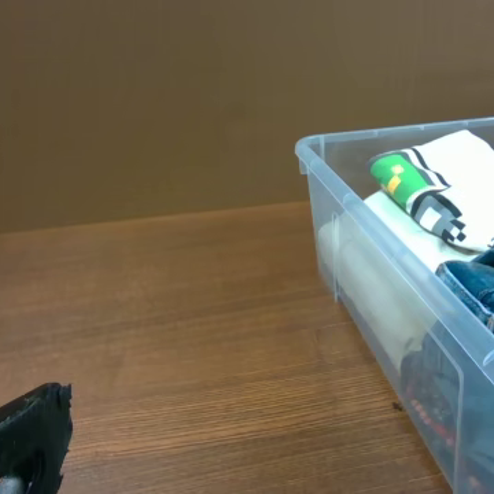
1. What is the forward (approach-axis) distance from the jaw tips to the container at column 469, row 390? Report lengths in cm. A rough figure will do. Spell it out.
Seven centimetres.
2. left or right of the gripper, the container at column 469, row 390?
Right.
